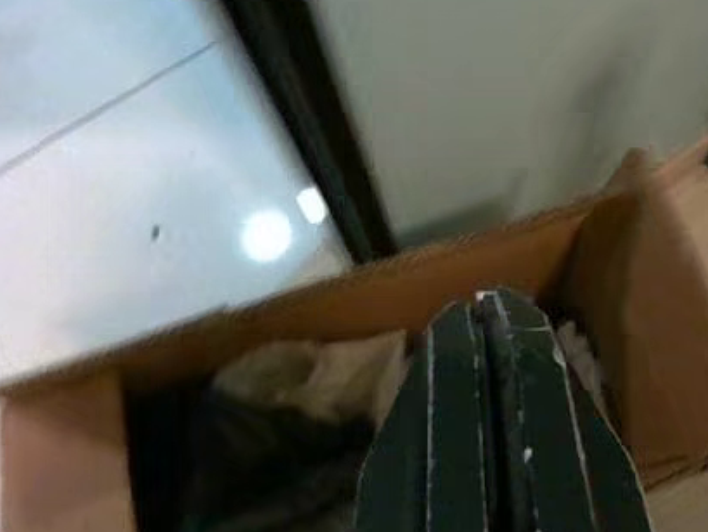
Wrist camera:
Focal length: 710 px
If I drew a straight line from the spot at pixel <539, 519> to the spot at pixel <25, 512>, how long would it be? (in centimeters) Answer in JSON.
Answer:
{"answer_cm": 46.6}
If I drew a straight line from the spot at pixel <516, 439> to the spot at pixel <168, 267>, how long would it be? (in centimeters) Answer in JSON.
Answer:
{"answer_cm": 83.9}
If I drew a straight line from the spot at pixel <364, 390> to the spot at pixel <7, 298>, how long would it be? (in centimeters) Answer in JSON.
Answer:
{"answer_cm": 55.2}
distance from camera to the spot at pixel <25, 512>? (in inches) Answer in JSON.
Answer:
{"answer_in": 18.0}
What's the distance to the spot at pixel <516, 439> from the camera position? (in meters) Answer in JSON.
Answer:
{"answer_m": 0.071}
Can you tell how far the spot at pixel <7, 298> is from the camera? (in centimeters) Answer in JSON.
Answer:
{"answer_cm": 90.3}
